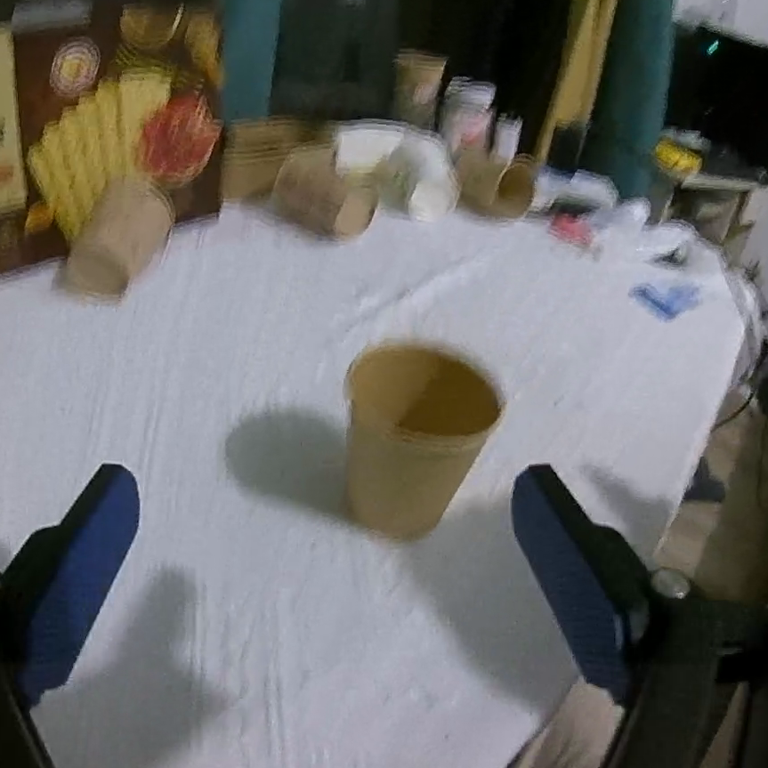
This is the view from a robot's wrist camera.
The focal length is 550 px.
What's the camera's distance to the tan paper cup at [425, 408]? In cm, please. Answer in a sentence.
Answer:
The tan paper cup at [425, 408] lies at roughly 27.3 cm from the camera.
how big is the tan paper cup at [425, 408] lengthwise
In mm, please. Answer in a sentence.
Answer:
In real life, the tan paper cup at [425, 408] is about 94 mm long.
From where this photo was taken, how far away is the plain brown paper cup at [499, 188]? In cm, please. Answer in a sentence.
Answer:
In this image, the depth of the plain brown paper cup at [499, 188] is roughly 62.1 cm.
